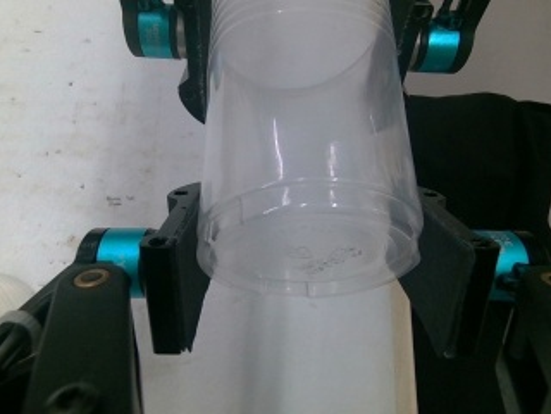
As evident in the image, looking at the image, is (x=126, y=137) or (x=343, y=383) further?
(x=126, y=137)

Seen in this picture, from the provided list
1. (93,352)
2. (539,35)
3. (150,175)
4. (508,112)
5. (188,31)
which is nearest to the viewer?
(93,352)

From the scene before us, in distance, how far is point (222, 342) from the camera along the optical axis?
0.669 ft

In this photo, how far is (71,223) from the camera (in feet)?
0.70

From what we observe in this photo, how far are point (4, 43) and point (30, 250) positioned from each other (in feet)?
0.45

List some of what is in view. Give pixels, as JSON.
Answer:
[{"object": "clear plastic cup", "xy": [309, 214]}]

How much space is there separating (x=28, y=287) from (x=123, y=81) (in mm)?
134

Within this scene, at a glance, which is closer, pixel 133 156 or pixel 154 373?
pixel 154 373

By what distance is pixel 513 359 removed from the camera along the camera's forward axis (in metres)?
0.07

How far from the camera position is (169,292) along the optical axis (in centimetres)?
8.0

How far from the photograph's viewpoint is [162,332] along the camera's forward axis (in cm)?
8.4

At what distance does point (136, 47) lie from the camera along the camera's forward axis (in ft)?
0.35

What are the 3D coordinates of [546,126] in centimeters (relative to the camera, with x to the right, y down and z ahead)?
(27.0, -8.0, 37.4)

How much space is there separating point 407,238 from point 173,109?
19.0cm

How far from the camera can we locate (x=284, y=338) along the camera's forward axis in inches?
8.16

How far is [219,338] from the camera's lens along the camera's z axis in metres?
0.20

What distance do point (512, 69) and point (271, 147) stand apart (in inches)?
45.92

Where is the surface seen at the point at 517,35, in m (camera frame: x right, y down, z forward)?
(0.660, -0.469, 1.025)
